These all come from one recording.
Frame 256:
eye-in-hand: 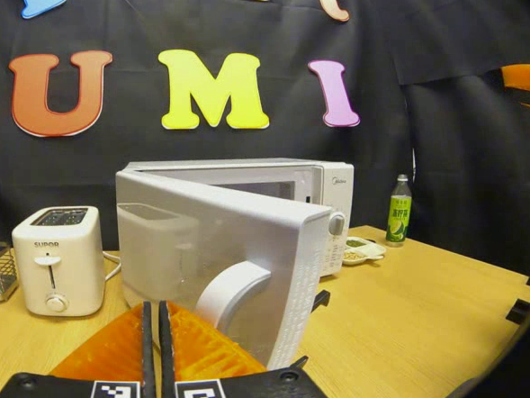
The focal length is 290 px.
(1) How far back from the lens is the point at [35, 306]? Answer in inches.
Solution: roughly 11 inches
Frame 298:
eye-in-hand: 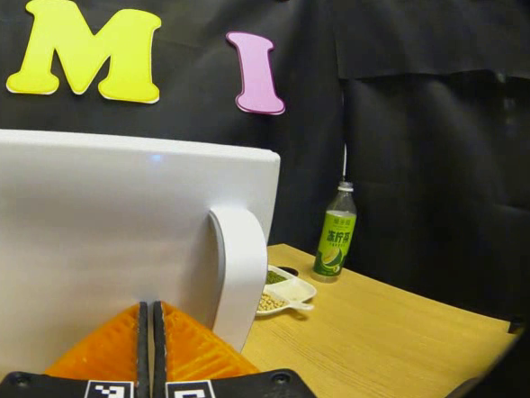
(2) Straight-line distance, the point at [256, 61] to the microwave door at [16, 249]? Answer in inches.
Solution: roughly 30 inches
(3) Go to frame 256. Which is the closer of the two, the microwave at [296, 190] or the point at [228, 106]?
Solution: the microwave at [296, 190]
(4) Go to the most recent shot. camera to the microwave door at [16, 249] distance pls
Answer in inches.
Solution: roughly 4 inches
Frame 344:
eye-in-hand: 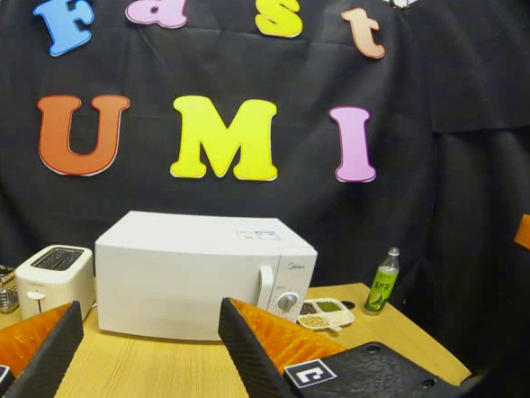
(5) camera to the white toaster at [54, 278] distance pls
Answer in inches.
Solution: roughly 15 inches
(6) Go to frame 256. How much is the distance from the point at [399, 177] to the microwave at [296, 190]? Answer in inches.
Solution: roughly 15 inches
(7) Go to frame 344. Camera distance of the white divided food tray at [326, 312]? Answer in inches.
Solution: roughly 26 inches
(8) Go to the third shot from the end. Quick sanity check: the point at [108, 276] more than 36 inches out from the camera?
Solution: no
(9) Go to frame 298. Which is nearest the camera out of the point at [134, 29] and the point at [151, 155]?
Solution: the point at [151, 155]
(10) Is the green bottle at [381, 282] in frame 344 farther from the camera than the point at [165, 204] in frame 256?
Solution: yes
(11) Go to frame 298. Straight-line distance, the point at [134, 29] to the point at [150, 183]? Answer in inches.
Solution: roughly 23 inches
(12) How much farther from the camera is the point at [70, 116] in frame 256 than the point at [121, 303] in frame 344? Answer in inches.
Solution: 6 inches
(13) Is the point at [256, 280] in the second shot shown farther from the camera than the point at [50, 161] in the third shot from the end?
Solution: no
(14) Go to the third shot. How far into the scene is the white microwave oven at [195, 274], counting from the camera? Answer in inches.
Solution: roughly 18 inches
